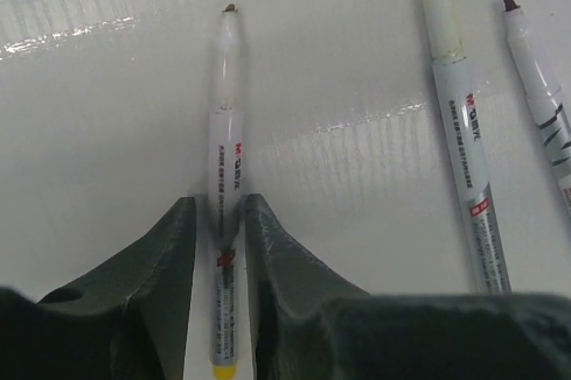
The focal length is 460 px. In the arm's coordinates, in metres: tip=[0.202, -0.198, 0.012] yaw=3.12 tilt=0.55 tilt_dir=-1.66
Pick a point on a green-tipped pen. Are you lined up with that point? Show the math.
Green-tipped pen: pixel (457, 112)
Going straight down, the gripper lands at: (220, 203)
Error right in the image ≈ 0.072 m
Error up in the image ≈ 0.032 m
Image right, in the arm's axes = (cos(yaw), sin(yaw)) = (cos(3.12), sin(3.12)) = (-1.000, 0.022)
Image up, in the arm's axes = (-sin(yaw), cos(yaw)) = (-0.022, -1.000)
Move = error right · image right + error up · image up = 0.072 · (-1.000, 0.022) + 0.032 · (-0.022, -1.000) = (-0.073, -0.030) m
Target = tip + move = (0.202, -0.198) + (-0.073, -0.030) = (0.129, -0.228) m
Length of the move = √((-0.073)² + (-0.030)²) = 0.079 m
Lined up (within 0.02 m)? 0.079 ≥ 0.02, so no
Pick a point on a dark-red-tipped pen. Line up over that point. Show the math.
Dark-red-tipped pen: pixel (548, 112)
Going straight down, the gripper lands at: (220, 203)
Error right in the image ≈ 0.102 m
Error up in the image ≈ 0.031 m
Image right, in the arm's axes = (cos(yaw), sin(yaw)) = (cos(3.12), sin(3.12)) = (-1.000, 0.022)
Image up, in the arm's axes = (-sin(yaw), cos(yaw)) = (-0.022, -1.000)
Move = error right · image right + error up · image up = 0.102 · (-1.000, 0.022) + 0.031 · (-0.022, -1.000) = (-0.103, -0.029) m
Target = tip + move = (0.202, -0.198) + (-0.103, -0.029) = (0.099, -0.227) m
Length of the move = √((-0.103)² + (-0.029)²) = 0.107 m
Already lined up (within 0.02 m)? 0.107 ≥ 0.02, so no
